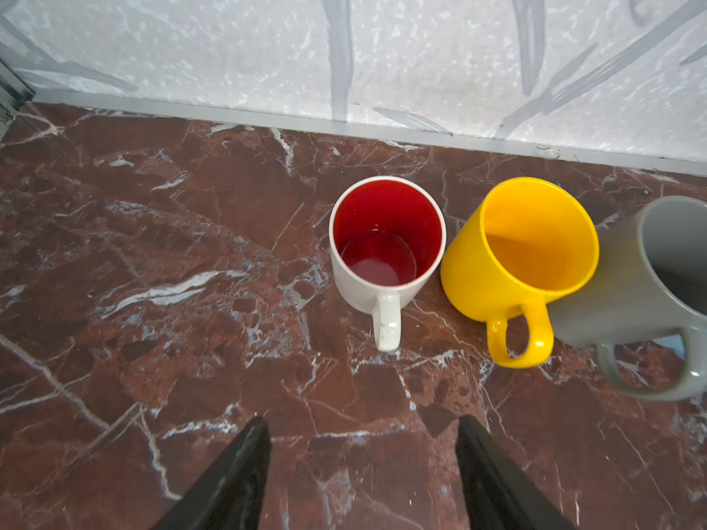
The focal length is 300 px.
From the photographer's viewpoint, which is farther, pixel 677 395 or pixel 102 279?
pixel 102 279

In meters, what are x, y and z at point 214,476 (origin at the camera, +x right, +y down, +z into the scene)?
(-0.032, 0.046, 0.070)

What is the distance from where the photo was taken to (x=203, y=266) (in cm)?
28.4

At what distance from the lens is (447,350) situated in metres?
0.263

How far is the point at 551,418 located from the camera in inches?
9.66

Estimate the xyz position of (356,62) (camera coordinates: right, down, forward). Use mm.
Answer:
(4, -198, 311)

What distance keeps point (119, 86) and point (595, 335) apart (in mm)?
550

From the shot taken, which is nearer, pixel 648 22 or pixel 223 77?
pixel 648 22

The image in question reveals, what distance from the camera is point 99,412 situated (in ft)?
0.789

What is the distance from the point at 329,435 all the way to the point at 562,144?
0.415 metres

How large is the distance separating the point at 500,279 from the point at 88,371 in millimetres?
325

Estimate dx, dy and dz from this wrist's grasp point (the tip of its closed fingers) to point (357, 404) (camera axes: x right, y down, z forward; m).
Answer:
(0.001, 0.057, 0.152)

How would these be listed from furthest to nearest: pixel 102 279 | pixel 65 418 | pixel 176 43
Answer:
pixel 176 43, pixel 102 279, pixel 65 418

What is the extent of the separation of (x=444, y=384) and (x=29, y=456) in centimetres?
32.1

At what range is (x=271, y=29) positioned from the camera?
29.2cm

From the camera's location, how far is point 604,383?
25.6 cm

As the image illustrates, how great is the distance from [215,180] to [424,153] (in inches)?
9.03

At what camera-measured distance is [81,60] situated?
1.114 feet

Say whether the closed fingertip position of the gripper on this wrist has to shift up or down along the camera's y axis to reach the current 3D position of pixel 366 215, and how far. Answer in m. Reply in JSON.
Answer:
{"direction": "up", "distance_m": 0.092}

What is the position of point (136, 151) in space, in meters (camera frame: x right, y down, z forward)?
(-0.232, -0.114, 0.327)

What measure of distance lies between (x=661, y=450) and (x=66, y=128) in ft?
2.106

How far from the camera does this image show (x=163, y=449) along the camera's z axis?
232 millimetres

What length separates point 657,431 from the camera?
243 mm

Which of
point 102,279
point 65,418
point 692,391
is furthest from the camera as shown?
point 102,279

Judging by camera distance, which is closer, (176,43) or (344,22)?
(344,22)

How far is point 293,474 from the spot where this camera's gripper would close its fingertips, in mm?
173

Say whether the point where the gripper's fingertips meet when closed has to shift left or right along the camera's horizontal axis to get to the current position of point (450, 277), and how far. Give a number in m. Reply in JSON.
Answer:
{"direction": "right", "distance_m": 0.080}
